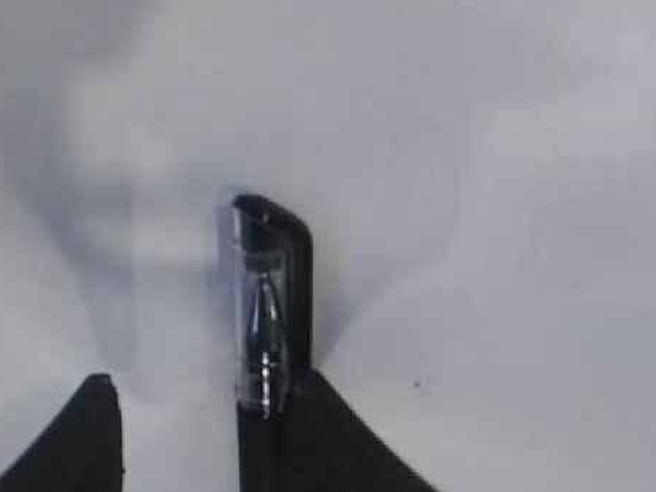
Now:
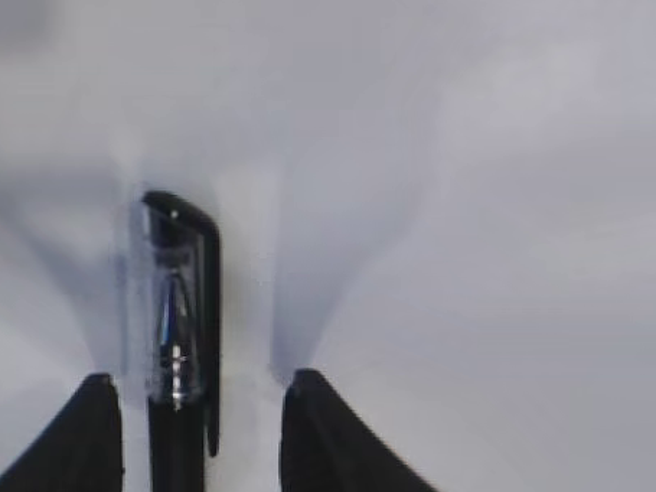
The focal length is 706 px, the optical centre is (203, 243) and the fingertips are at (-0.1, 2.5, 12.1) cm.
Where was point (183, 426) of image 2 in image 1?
[272, 433]
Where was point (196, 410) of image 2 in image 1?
[285, 417]
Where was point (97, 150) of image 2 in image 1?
[186, 156]
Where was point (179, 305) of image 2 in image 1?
[269, 309]
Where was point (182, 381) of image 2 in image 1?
[271, 387]
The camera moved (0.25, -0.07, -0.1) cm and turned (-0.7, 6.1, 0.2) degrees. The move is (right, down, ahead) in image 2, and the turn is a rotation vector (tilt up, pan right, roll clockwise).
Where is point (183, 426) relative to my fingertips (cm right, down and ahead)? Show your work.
Match in image 1: (272, 433)
Lens distortion: small
Corrected for the turn = (272, 433) rotated by (0.7, -6.1, -0.2) degrees = (197, 423)
Disparity in x = 197 − 183 = 14 px
Pixels from centre = 197 − 203 = -6 px
Depth = (focal length × move right − pixels from centre × move ahead) / disparity = (706 × 0.25 − (-6) × (-0.1)) / 14 = (176.5 − 0.6) / 14 = 175.9 / 14 = 12.6 cm
Right of the camera = (x − centre x) × depth / focal length = (183 − 203) × 12.6 / 706 = -0.4 cm
Down from the camera = (y − centre y) × depth / focal length = (426 − 243) × 12.6 / 706 = 3.3 cm
From the fingertips = (right, down, depth) − fingertips = (-0.4, 3.3, 12.6) − (-0.1, 2.5, 12.1) = (-0.3, 0.8, 0.5) cm
If I closed now, would that point be between the fingertips? yes
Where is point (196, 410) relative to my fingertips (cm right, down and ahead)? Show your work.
Match in image 1: (285, 417)
Lens distortion: small
Corrected for the turn = (285, 417) rotated by (0.7, -6.1, -0.2) degrees = (210, 407)
Disparity in x = 210 − 196 = 14 px
Pixels from centre = 210 − 203 = 7 px
Depth = (focal length × move right − pixels from centre × move ahead) / disparity = (706 × 0.25 − 7 × (-0.1)) / 14 = (176.5 − (-0.7)) / 14 = 177.2 / 14 = 12.7 cm
Right of the camera = (x − centre x) × depth / focal length = (196 − 203) × 12.7 / 706 = -0.1 cm
Down from the camera = (y − centre y) × depth / focal length = (410 − 243) × 12.7 / 706 = 3.0 cm
From the fingertips = (right, down, depth) − fingertips = (-0.1, 3.0, 12.7) − (-0.1, 2.5, 12.1) = (0.0, 0.5, 0.6) cm
If I closed now, would that point be between the fingertips? yes
